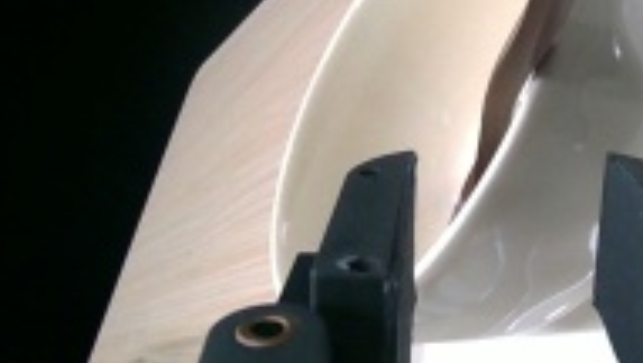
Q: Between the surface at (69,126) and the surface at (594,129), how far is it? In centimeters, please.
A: Somewhere around 132.9 centimeters.
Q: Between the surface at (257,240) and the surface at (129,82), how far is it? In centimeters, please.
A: Somewhere around 106.6 centimeters.
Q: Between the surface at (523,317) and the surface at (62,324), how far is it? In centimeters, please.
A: Somewhere around 125.6 centimeters.
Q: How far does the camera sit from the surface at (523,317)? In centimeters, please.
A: 16.0 centimeters, roughly.
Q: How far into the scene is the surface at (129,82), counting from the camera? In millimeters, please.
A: It's about 1438 millimeters away.
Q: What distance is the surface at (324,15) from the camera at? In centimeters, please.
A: 50.3 centimeters or so.
